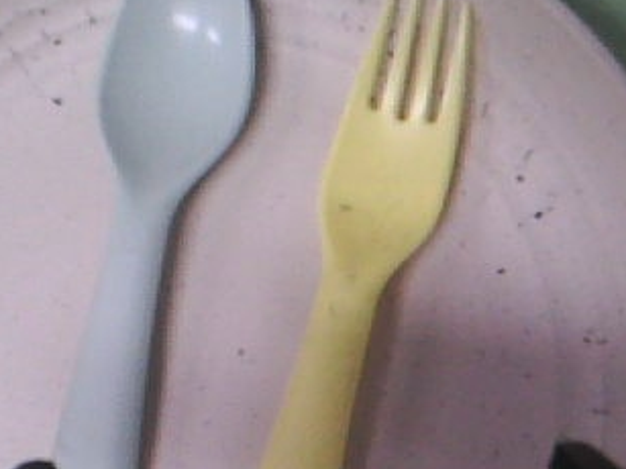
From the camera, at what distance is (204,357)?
20.4cm

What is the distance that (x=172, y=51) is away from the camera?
20.6 centimetres

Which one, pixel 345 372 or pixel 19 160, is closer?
pixel 345 372

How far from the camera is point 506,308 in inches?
7.92

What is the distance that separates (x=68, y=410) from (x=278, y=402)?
0.042 m

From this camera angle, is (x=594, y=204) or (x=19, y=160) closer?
(x=594, y=204)

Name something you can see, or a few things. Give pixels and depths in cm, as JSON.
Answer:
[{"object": "fork", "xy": [331, 366], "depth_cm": 19.5}]

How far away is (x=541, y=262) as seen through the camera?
0.200 meters

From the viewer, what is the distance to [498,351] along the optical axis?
0.200m

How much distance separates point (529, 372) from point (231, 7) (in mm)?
94

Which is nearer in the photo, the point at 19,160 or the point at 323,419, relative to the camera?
the point at 323,419

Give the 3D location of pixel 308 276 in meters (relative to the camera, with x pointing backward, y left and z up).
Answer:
(-0.206, 0.001, -0.009)

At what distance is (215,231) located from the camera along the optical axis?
0.206 meters

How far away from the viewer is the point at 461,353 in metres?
0.201

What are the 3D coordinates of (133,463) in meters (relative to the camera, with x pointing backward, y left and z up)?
(-0.198, 0.036, -0.045)

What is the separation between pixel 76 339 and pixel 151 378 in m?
0.019

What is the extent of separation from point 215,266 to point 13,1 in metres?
0.071

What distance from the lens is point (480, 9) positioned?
0.198 meters
